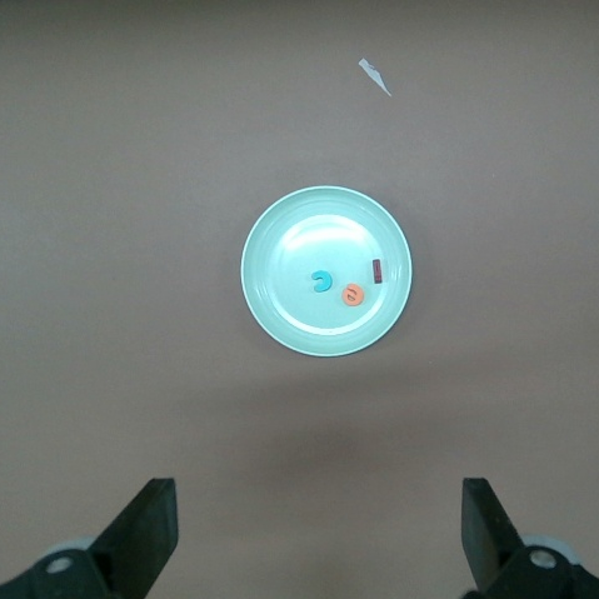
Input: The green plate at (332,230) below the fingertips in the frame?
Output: No.
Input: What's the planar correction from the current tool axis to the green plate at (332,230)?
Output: 14 mm to the left; 114 mm up.
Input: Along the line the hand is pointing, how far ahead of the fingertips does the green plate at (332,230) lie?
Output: 422 mm.
